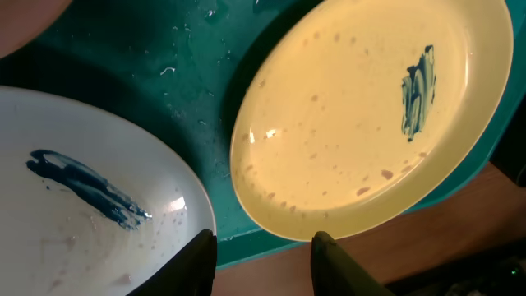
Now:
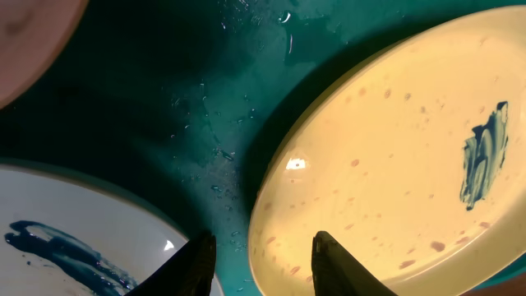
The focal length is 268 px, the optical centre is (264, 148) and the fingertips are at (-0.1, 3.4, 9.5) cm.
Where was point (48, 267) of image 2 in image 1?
[64, 191]
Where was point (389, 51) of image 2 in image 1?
out of view
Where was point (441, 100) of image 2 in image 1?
[381, 44]
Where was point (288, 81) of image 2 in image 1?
[256, 27]
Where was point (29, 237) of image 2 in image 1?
[46, 164]
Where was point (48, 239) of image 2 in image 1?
[62, 166]
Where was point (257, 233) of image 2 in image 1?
[237, 162]
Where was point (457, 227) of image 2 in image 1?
[401, 157]
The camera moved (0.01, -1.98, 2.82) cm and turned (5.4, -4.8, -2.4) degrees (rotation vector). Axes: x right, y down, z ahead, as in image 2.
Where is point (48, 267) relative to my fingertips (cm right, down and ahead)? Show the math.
In image 1: (64, 191)
Lens distortion: small
Corrected for the turn = (64, 191) rotated by (-5.4, 4.8, 2.4) degrees = (92, 206)
Shift in y = 206 − 267 = -61 px
Pixels from centre = 206 − 148 = 58 px
Depth = (focal length × move down − pixels from centre × move ahead) / shift = (268 × (-1.98) − 58 × 2.82) / (-61) = (-530.64 − 163.56) / (-61) = -694.2 / (-61) = 11.4 cm
Right of the camera = (x − centre x) × depth / focal length = (48 − 264) × 11.4 / 268 = -9.2 cm
Down from the camera = (y − centre y) × depth / focal length = (267 − 148) × 11.4 / 268 = 5.1 cm
From the fingertips = (right, down, depth) − fingertips = (-9.2, 5.1, 11.4) − (-0.1, 3.4, 9.5) = (-9.1, 1.7, 1.9) cm
Between the fingers? no
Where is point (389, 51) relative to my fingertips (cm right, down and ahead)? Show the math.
In image 1: out of view, so can't triangulate
Estimated depth ≈ 9.6 cm
Right of the camera = (x − centre x) × depth / focal length = (389 − 264) × 9.6 / 268 = 4.5 cm
Down from the camera = (y − centre y) × depth / focal length = (51 − 148) × 9.6 / 268 = -3.5 cm
From the fingertips = (right, down, depth) − fingertips = (4.5, -3.5, 9.6) − (-0.1, 3.4, 9.5) = (4.6, -6.9, 0.1) cm
Between the fingers? no
